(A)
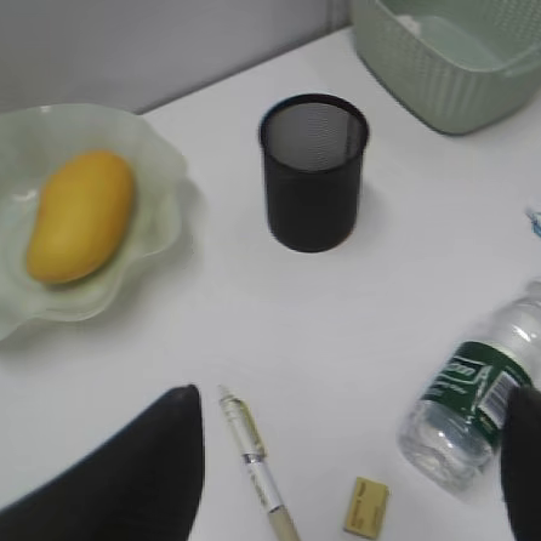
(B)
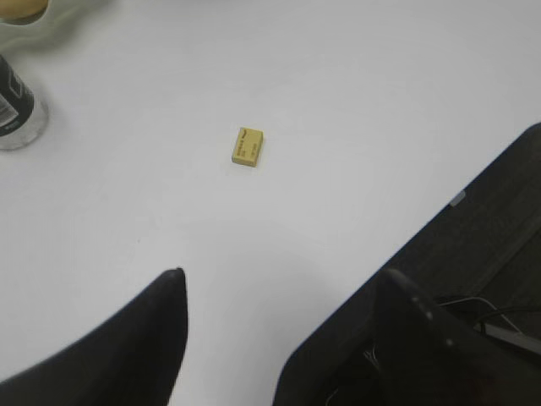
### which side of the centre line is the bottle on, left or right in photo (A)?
Right

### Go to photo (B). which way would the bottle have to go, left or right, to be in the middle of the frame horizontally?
Right

